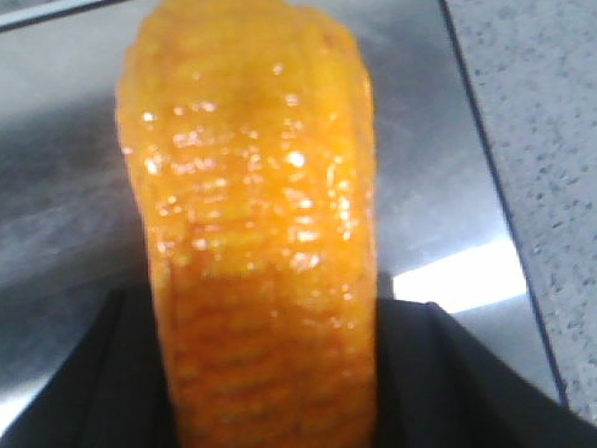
Along the viewing direction, how far away is the spot at <144, 75>? Use cm.
8.6cm
What is the depth value of the spot at <76, 99>? Use cm.
12.8cm
The spot at <75, 43>: more than 9cm from the lens or not?
Yes
Find the depth of the spot at <1, 332>. Use cm.
12.5cm
Tell me how far into the scene the spot at <579, 413> sits, measured from the camera. Use cm.
16.5cm
I'd like the distance from the camera to the spot at <119, 298>. Use cm.
10.8cm
distance from camera to the spot at <371, 185>? Use cm.
9.7cm
